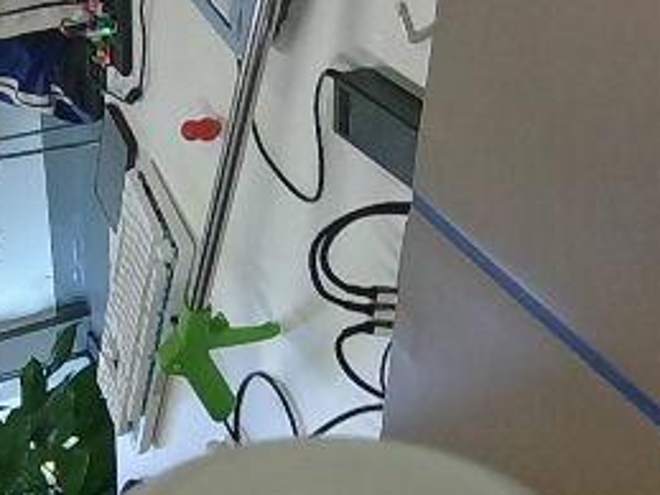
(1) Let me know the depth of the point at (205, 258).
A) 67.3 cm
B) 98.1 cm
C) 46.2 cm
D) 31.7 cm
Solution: B
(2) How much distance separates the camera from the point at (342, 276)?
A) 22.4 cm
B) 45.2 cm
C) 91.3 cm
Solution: C
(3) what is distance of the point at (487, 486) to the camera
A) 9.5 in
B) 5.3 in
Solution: B
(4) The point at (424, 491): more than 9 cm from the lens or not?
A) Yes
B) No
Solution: A
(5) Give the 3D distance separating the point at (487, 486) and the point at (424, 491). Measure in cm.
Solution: 0.7 cm
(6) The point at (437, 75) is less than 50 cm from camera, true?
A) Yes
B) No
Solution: B
